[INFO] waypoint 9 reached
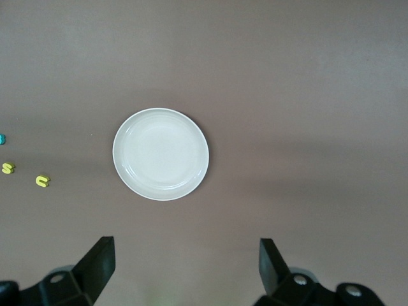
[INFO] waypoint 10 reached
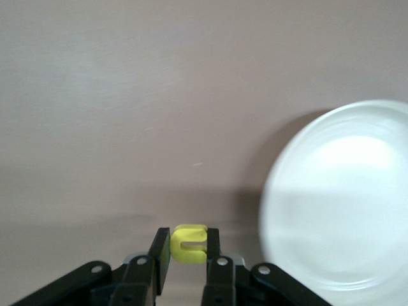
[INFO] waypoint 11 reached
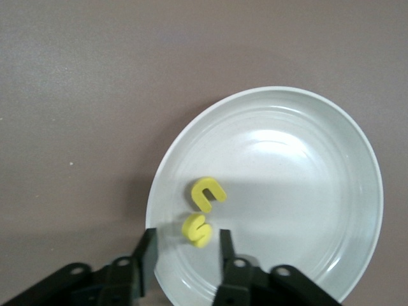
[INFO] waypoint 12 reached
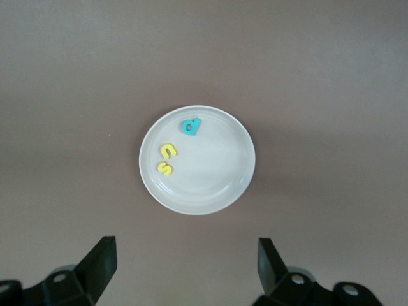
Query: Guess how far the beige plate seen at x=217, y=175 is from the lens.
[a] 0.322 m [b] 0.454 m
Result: [b] 0.454 m
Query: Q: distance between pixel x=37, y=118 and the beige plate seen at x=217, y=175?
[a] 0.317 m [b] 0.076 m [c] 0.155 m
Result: [a] 0.317 m
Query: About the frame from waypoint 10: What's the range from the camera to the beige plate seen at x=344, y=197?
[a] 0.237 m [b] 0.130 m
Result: [a] 0.237 m
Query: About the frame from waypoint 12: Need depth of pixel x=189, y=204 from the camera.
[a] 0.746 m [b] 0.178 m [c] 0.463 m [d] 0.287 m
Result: [c] 0.463 m
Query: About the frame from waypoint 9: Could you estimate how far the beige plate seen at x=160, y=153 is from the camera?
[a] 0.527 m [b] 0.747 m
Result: [a] 0.527 m
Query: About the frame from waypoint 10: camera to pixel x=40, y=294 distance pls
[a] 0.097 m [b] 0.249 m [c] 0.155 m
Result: [a] 0.097 m
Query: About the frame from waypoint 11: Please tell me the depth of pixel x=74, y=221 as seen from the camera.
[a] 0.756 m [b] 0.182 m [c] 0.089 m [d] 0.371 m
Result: [b] 0.182 m
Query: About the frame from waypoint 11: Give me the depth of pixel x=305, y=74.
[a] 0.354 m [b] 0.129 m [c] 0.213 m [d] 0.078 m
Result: [c] 0.213 m
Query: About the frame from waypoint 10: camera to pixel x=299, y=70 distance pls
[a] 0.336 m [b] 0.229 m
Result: [b] 0.229 m
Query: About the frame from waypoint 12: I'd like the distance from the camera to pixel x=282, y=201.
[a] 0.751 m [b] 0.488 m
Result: [b] 0.488 m
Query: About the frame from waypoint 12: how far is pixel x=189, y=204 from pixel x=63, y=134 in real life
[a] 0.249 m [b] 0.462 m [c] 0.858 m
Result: [a] 0.249 m
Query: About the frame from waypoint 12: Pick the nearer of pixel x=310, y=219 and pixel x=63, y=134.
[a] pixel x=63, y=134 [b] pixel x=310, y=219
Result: [a] pixel x=63, y=134
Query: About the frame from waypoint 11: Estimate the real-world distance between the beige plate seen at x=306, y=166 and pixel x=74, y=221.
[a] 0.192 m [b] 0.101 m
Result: [a] 0.192 m
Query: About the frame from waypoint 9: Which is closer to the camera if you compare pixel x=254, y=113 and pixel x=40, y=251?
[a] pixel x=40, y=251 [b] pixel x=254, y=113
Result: [b] pixel x=254, y=113
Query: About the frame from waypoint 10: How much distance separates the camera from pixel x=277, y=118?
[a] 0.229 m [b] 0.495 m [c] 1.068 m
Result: [a] 0.229 m
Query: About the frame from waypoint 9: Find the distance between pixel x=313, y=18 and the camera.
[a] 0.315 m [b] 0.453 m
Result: [b] 0.453 m
